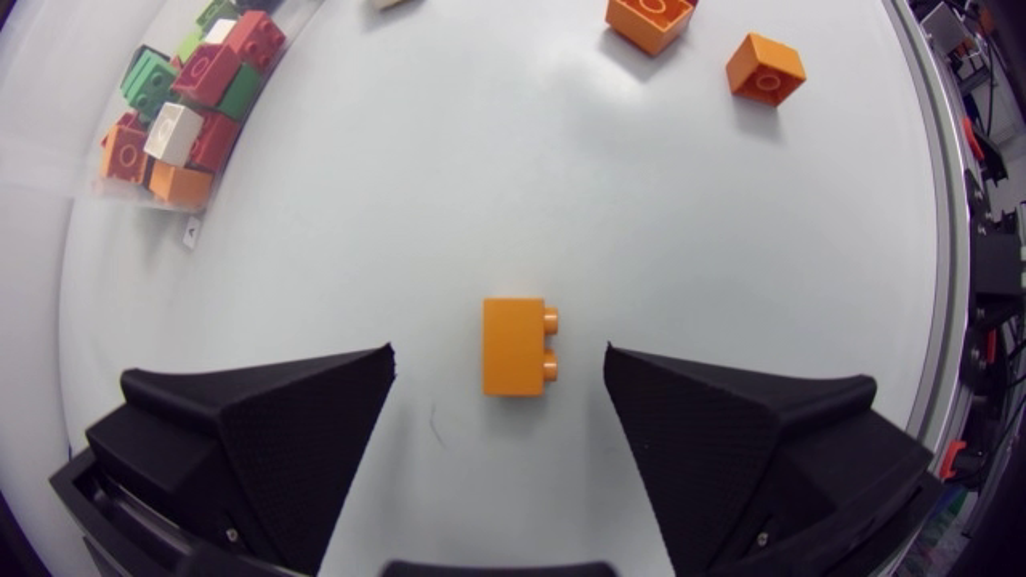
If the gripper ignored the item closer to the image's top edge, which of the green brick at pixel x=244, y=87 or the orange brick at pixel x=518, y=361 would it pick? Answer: the orange brick
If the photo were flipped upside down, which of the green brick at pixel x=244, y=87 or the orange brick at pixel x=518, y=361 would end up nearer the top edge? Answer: the orange brick
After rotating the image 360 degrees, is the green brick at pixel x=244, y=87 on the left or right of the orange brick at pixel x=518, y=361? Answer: left
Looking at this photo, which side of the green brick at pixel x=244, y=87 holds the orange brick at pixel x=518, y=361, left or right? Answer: right
